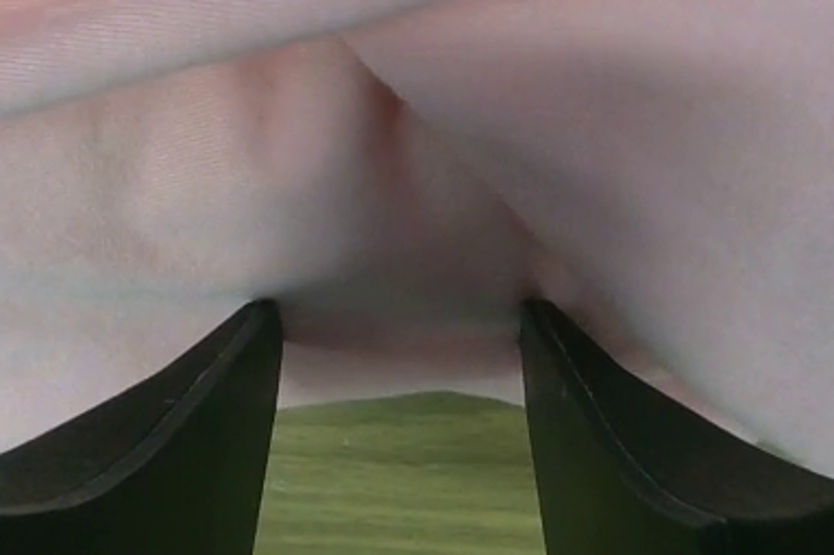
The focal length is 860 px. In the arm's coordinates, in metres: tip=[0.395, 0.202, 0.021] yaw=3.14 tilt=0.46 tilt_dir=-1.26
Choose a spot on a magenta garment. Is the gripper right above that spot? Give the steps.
Magenta garment: pixel (684, 9)
Spot straight below the gripper: (399, 318)
Offset right in the picture: about 0.043 m
Offset up in the picture: about 0.055 m
Picture right, in the arm's axes = (cos(yaw), sin(yaw)) = (cos(3.14), sin(3.14)) = (-1.000, 0.002)
Picture up, in the arm's axes = (-sin(yaw), cos(yaw)) = (-0.002, -1.000)
Move = offset right * picture right + offset up * picture up = 0.043 * (-1.000, 0.002) + 0.055 * (-0.002, -1.000) = (-0.043, -0.055) m
New position = tip + move = (0.395, 0.202) + (-0.043, -0.055) = (0.352, 0.147) m
Distance to move = sqrt((-0.043)^2 + (-0.055)^2) = 0.070 m
Lined up (within 0.02 m)? 0.070 >= 0.02, so no
